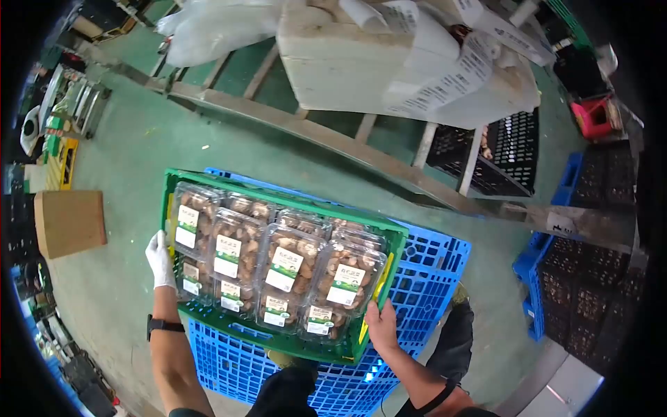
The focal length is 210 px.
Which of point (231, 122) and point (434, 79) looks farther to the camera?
point (231, 122)

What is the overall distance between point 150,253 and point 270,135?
0.577 m

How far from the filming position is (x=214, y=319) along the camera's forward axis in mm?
472

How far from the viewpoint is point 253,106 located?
440mm

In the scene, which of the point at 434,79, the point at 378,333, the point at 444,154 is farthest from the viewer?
the point at 444,154

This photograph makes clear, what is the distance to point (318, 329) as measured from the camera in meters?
0.487

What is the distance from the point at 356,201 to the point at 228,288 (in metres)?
0.530

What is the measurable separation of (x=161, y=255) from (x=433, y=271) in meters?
0.828

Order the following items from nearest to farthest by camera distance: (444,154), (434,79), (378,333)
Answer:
(434,79)
(378,333)
(444,154)

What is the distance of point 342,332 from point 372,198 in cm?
48.5

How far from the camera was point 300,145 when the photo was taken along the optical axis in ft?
2.474

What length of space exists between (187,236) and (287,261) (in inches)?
9.71

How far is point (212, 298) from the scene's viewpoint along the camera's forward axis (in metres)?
0.507

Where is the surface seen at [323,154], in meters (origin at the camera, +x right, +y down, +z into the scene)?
(-0.023, -0.166, 0.754)

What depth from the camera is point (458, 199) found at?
1.495 feet

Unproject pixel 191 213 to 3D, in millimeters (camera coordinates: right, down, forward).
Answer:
(-310, 28, 405)

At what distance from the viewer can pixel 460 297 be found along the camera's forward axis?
0.762 m

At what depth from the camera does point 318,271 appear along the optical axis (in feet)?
1.445

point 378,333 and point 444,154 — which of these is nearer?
point 378,333

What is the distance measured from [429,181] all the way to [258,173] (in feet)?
2.024

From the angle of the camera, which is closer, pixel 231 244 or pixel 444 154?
pixel 231 244

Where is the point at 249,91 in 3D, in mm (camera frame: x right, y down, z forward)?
(-190, -259, 434)

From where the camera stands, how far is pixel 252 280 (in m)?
0.442
